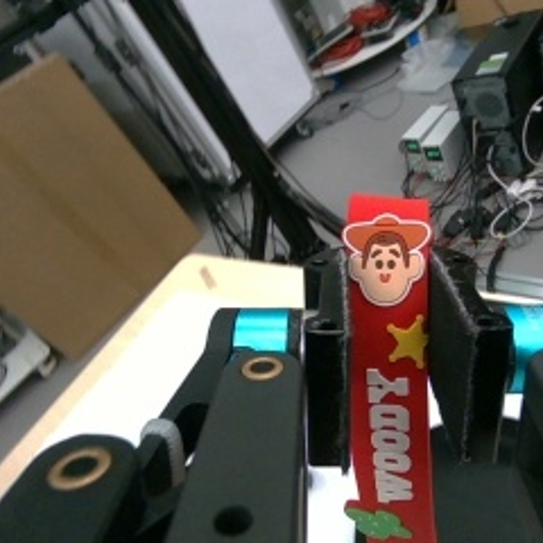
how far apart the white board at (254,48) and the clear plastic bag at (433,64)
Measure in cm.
84.8 cm
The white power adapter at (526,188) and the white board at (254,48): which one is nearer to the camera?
the white power adapter
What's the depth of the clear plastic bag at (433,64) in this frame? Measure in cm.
235.9 cm
